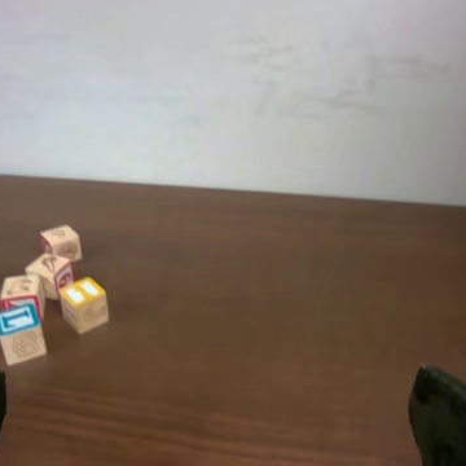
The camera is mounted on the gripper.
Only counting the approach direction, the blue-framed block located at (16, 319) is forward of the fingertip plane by 19.2 centimetres.
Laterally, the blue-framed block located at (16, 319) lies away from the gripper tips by 14.7 centimetres left.
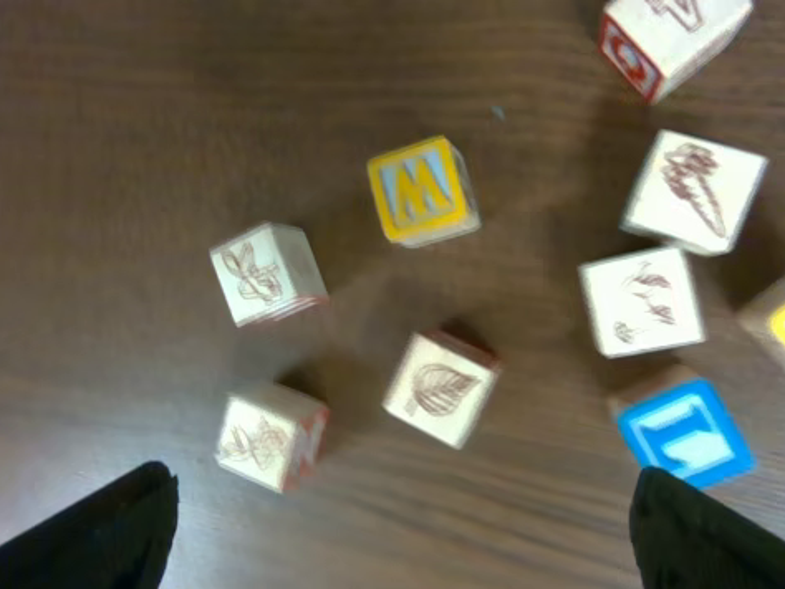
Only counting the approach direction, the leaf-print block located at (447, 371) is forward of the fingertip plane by 8.8 centimetres.
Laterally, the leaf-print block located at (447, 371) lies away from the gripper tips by 1.6 centimetres right.
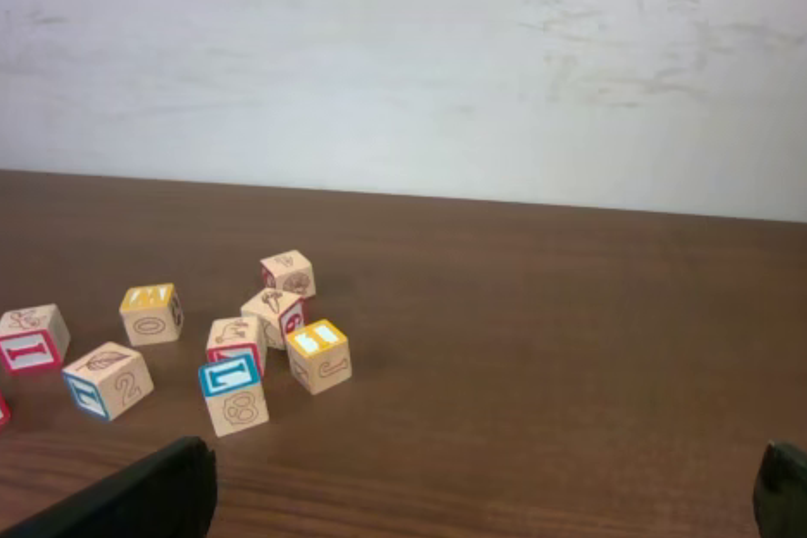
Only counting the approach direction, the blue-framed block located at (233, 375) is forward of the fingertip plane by 19.3 centimetres.
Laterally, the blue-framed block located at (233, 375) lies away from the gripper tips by 14.5 centimetres left.
